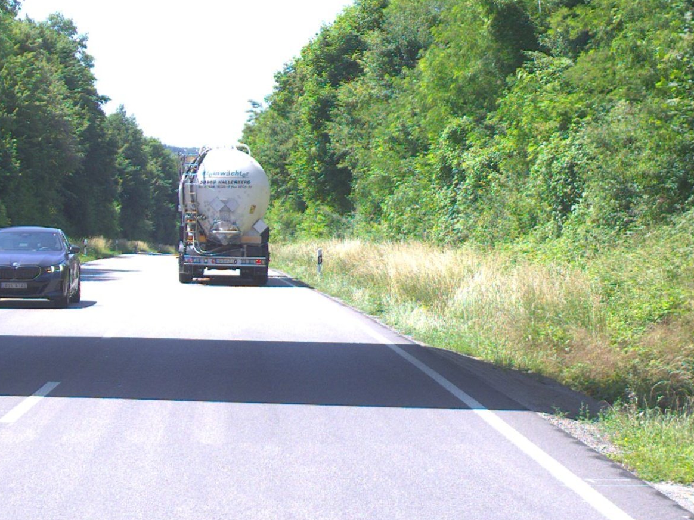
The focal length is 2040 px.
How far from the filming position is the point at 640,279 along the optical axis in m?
32.9

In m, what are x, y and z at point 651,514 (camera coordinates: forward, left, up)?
(10.96, -1.63, -1.35)

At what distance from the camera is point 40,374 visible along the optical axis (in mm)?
20486

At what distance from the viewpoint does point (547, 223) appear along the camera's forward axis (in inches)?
2014

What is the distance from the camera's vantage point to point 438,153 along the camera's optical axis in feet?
235

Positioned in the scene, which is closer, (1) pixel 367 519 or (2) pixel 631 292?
(1) pixel 367 519

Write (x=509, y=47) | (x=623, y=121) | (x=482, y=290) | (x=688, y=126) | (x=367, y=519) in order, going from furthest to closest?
1. (x=509, y=47)
2. (x=623, y=121)
3. (x=688, y=126)
4. (x=482, y=290)
5. (x=367, y=519)

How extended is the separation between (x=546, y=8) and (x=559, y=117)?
9727mm

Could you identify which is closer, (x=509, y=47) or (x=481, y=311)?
(x=481, y=311)

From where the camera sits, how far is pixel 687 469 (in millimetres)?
13064

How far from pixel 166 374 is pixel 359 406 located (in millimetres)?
3937

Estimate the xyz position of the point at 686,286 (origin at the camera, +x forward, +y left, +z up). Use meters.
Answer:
(28.98, -4.80, -0.37)

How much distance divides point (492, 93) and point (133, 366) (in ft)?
140

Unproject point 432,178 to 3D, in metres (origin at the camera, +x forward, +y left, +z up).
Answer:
(73.69, -3.07, 2.92)

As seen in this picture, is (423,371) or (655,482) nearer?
(655,482)

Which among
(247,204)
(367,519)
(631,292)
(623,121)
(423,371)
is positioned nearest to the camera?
(367,519)

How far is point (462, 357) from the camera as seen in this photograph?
24.5 meters

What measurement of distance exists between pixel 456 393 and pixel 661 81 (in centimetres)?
2254

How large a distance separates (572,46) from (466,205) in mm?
8964

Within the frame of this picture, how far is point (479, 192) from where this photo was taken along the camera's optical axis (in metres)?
64.9

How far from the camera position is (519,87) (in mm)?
62198

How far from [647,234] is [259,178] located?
53.0ft

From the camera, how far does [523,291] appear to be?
3187cm
